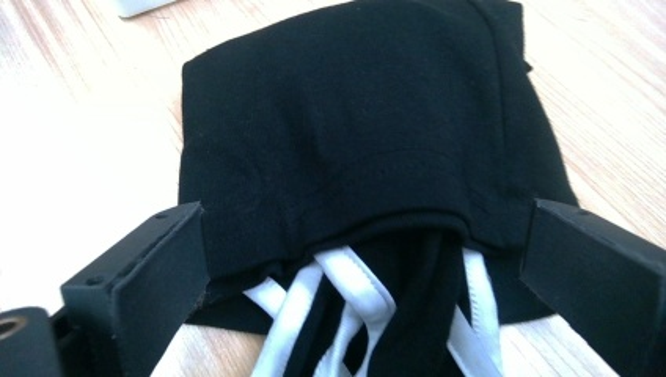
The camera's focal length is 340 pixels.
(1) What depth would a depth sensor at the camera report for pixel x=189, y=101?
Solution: ~14.2 cm
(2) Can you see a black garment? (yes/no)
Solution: yes
